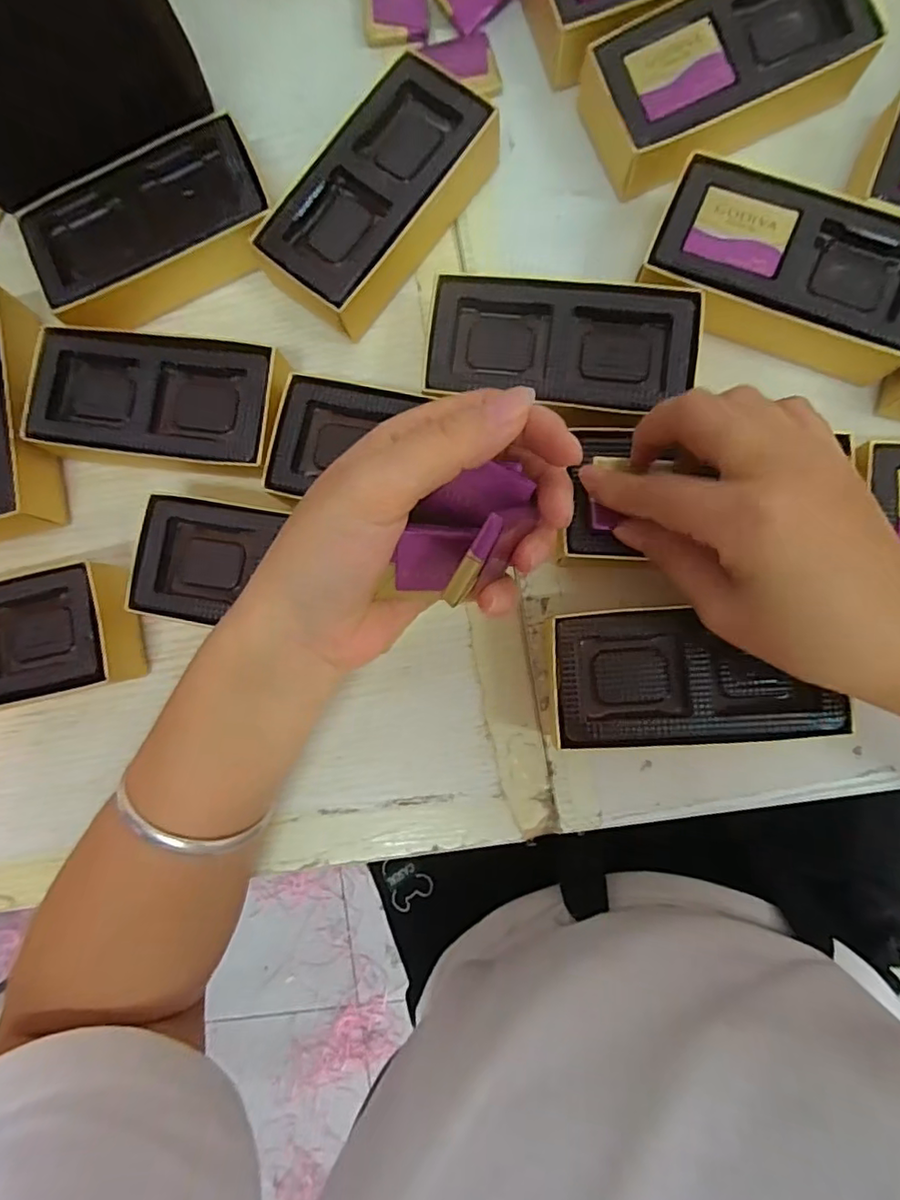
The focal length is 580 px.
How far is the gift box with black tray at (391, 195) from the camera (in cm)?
27.2
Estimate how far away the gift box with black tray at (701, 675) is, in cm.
24.6
